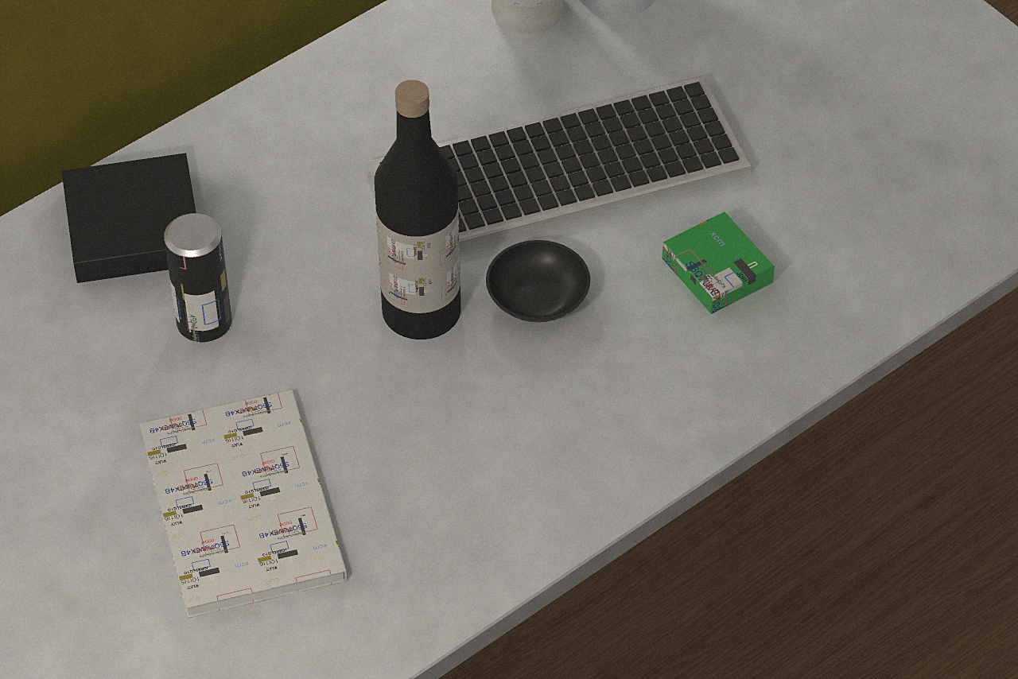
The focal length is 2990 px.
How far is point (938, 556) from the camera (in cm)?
363.9
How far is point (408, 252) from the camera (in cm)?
274.8
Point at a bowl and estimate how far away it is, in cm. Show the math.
Location: (538, 281)
Opposite edges: (486, 281), (589, 281)
Apparent size = 589 − 486 = 103 px
Real size ≈ 9.9 cm
Distance = focal length × real size ÷ apparent size = 2990 × 9.9 ÷ 103 = 287.4 cm
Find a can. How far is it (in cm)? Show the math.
Location: (198, 277)
Opposite edges: (170, 282), (226, 274)
Apparent size = √((226 − 170)² + (282 − 274)²) = 57 px
Real size ≈ 5.2 cm
Distance = focal length × real size ÷ apparent size = 2990 × 5.2 ÷ 57 = 272.8 cm
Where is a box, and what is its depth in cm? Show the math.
Location: (125, 215)
Opposite edges: (69, 226), (195, 208)
Apparent size = √((195 − 69)² + (226 − 208)²) = 127 px
Real size ≈ 12.3 cm
Distance = focal length × real size ÷ apparent size = 2990 × 12.3 ÷ 127 = 289.6 cm
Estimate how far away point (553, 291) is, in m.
2.878
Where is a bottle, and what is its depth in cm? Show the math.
Location: (417, 225)
Opposite edges: (376, 210), (457, 208)
Apparent size = √((457 − 376)² + (210 − 208)²) = 81 px
Real size ≈ 7.4 cm
Distance = focal length × real size ÷ apparent size = 2990 × 7.4 ÷ 81 = 273.2 cm
